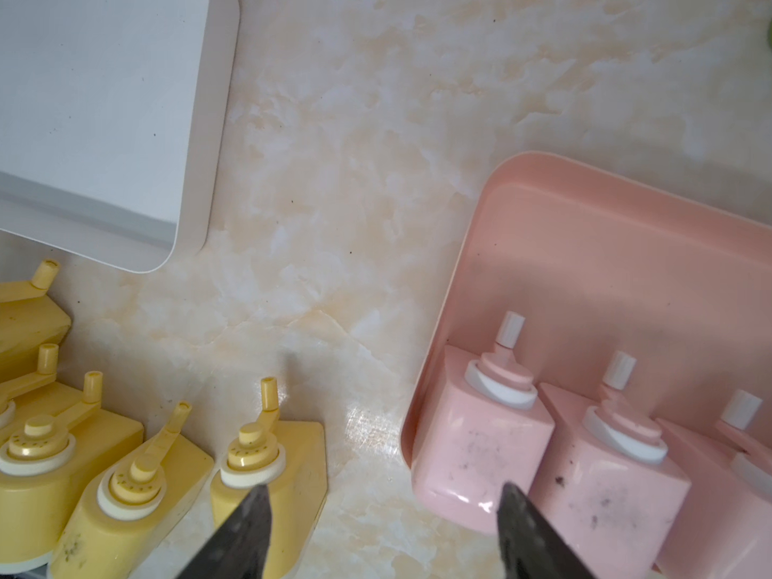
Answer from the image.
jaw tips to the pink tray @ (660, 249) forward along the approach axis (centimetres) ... 14.6
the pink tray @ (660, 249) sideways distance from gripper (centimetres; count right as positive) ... +16.5
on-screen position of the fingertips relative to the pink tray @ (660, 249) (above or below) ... below
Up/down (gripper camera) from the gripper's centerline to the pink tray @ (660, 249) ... up
